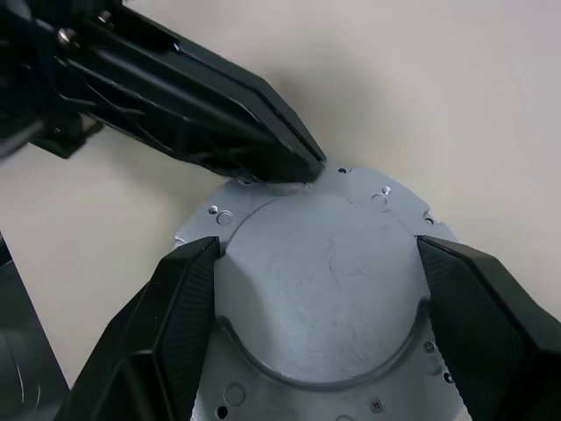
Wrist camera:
How far from the camera would you say the surface at (335, 223) is?
[A] 0.10 m [B] 0.20 m [C] 0.42 m
-> A
Find the real distance, not the image one, between the surface at (500, 405) and the silvery-grey round lid located at (323, 303).
[A] 0.09 m [B] 0.04 m
-> B
Which is nearest the camera out of the surface at (500, 405) and the surface at (280, 103)?
[A] the surface at (280, 103) [B] the surface at (500, 405)
-> B
Estimate, in the real 3D scene, the distance from the surface at (348, 204) to the surface at (446, 395).
[A] 0.01 m [B] 0.12 m [C] 0.05 m [D] 0.02 m
-> C
depth of the surface at (446, 395)
[A] 0.08 m [B] 0.04 m
-> A
